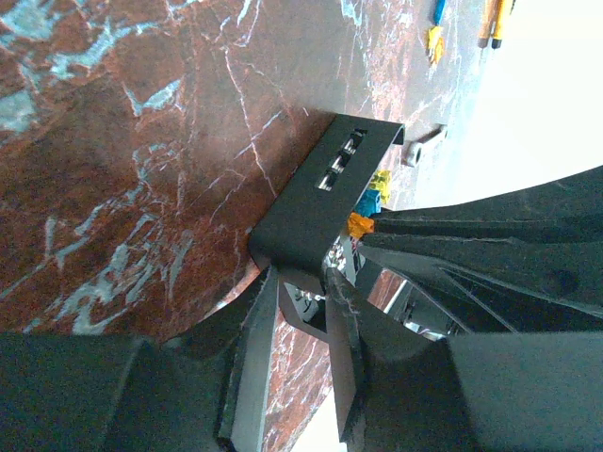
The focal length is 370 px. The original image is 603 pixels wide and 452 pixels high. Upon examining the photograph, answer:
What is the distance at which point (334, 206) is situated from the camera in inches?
5.70

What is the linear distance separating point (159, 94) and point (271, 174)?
6.0 cm

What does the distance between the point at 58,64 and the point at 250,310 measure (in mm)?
67

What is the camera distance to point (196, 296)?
127 millimetres

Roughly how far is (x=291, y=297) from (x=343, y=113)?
3.72 inches

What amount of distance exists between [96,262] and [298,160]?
3.67 inches

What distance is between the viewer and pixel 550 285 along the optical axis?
0.102 metres

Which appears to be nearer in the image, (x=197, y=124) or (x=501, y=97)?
(x=197, y=124)

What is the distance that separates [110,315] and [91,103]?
0.179 feet

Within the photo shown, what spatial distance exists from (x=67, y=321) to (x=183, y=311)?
0.130ft

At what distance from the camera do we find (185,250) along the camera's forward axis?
11.5cm

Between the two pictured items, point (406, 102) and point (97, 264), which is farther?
point (406, 102)

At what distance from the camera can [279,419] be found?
0.776ft

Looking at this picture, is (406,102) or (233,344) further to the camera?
(406,102)

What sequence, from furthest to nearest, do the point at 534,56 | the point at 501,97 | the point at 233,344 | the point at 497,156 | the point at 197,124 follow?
the point at 497,156 → the point at 501,97 → the point at 534,56 → the point at 197,124 → the point at 233,344

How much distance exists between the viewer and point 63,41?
70 mm

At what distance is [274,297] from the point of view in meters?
0.137

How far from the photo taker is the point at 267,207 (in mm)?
150

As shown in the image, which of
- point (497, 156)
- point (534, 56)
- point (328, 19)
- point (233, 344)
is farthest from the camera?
point (497, 156)

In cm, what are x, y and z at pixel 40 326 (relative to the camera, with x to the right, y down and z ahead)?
(-5.9, 2.2, 8.2)

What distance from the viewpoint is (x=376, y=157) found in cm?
15.7

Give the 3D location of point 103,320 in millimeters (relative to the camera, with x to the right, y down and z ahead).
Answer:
(-53, 25, 97)

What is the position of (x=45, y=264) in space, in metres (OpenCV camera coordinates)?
(-0.056, 0.008, 0.079)
